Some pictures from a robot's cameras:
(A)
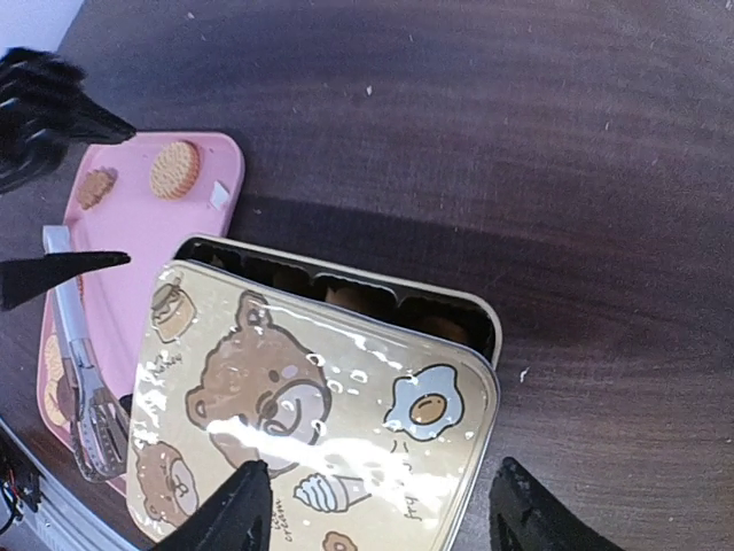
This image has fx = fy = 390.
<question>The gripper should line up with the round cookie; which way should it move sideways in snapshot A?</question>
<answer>left</answer>
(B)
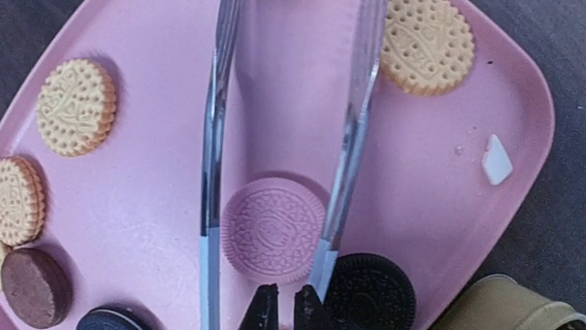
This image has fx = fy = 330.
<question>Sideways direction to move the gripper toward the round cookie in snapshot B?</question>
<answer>left</answer>
